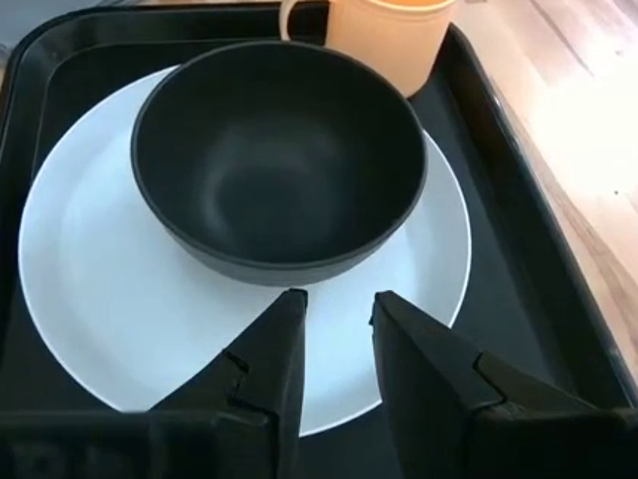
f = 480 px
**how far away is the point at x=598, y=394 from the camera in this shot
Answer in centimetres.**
27

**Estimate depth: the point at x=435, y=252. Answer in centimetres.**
30

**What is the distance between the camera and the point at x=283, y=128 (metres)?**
0.30

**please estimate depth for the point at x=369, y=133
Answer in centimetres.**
28

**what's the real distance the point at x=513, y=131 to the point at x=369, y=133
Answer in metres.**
0.13

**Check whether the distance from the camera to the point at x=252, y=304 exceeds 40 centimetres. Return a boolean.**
False

